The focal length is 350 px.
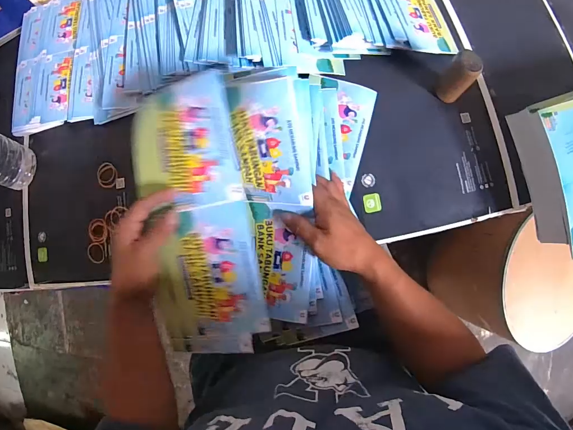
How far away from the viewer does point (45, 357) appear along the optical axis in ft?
4.251

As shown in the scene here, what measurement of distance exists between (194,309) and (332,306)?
178 mm

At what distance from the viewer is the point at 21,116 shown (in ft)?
1.586

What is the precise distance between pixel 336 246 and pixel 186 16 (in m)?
0.435

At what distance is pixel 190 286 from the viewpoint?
38.9 centimetres

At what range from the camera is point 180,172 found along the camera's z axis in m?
0.382

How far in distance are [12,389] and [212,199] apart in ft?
6.501

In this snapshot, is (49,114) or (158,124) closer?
(158,124)

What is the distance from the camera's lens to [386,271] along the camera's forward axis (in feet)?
1.277

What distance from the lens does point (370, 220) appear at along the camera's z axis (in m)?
0.482

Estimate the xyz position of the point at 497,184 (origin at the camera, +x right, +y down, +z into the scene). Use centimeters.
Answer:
(33.6, -3.9, 47.4)

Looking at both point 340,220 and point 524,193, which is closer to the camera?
point 340,220

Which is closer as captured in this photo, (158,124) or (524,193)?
(158,124)

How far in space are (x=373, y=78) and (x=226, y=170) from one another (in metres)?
0.294

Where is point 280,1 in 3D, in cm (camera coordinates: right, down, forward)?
(-0.3, -34.1, 48.1)

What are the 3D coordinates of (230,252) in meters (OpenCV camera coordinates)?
(-0.061, 0.042, 0.380)

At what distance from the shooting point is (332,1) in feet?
1.541

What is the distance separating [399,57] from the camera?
0.506m

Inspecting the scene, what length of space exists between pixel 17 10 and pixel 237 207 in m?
0.701

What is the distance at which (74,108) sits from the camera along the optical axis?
50.6 centimetres

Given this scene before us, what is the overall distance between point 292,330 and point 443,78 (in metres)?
0.425
